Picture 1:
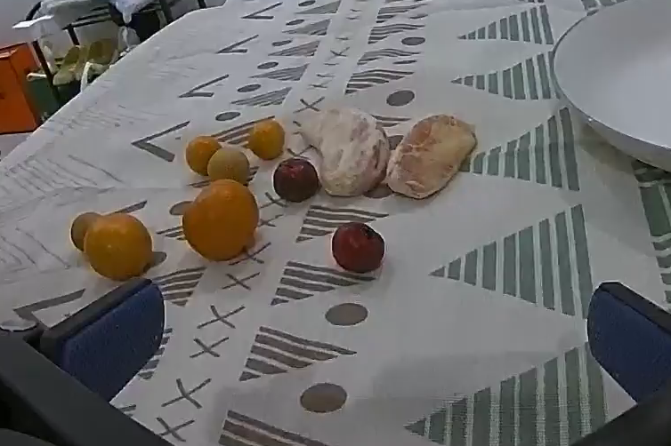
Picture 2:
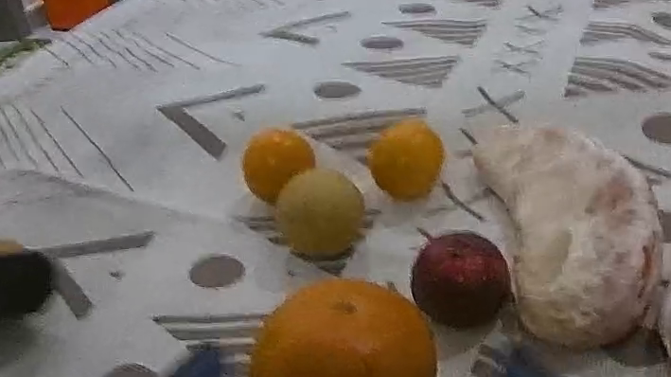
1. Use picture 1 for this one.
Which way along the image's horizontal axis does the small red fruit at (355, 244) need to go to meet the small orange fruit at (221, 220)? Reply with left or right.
Left.
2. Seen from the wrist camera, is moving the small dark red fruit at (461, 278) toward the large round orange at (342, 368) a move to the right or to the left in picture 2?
Left.
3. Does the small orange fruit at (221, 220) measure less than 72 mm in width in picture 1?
Yes.
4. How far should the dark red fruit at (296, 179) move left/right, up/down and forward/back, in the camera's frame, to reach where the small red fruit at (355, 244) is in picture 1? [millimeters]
35 mm right; 25 mm down; 66 mm back.
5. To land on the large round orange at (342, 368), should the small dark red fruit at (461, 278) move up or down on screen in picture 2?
Down.
